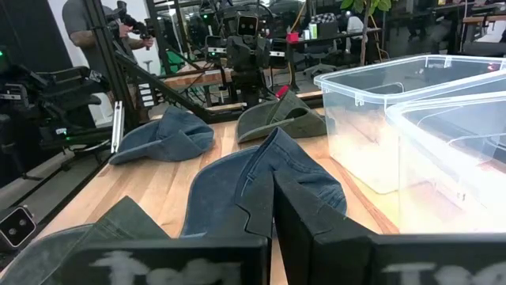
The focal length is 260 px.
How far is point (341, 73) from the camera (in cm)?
46.7
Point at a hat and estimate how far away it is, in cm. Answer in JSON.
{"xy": [172, 138], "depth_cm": 53.8}
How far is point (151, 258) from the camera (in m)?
0.03
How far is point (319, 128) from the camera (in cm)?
55.3
